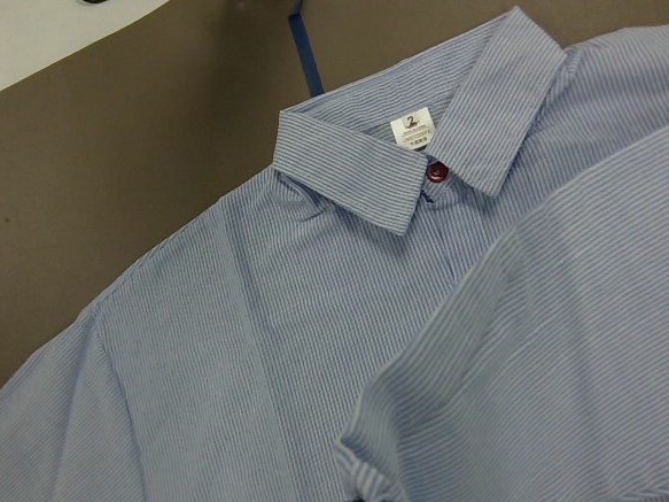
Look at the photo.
In this image, the depth of the point at 461,177 is roughly 31.6 centimeters.
The point at 250,191 appears at a camera distance of 36.9 centimeters.
The straight-line distance between the point at 250,191 and the point at 293,61 is 9.9 centimeters.
Seen from the camera, the point at 554,476 lies at a depth of 26.1 centimeters.
The point at 458,417 lies at roughly 24.7 centimeters from the camera.
In camera coordinates, the point at 432,75 has a depth of 34.4 centimeters.
Measured from the camera, the point at 293,61 is 37.9 centimeters away.
